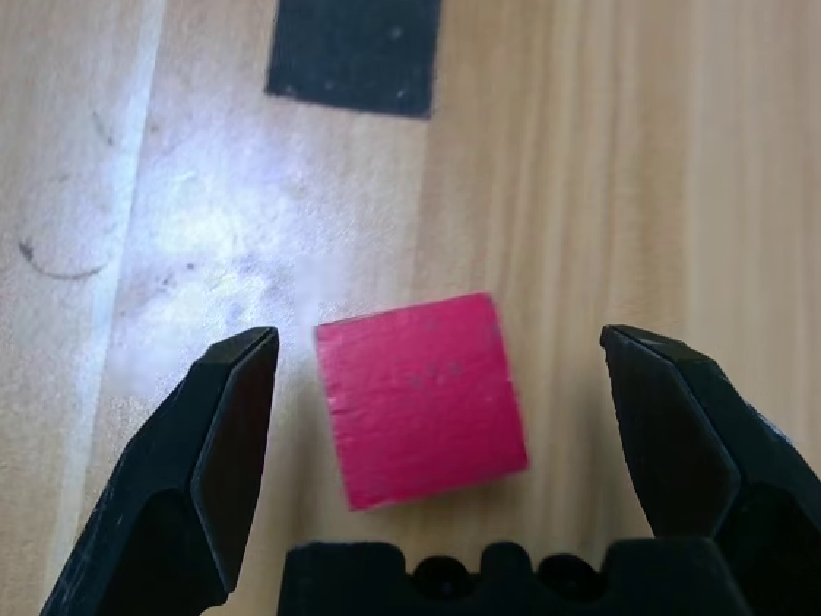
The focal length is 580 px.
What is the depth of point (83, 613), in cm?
6.1
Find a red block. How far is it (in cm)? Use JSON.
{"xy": [421, 396], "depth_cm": 11.6}
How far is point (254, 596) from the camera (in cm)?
14.5
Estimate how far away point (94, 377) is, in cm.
15.0
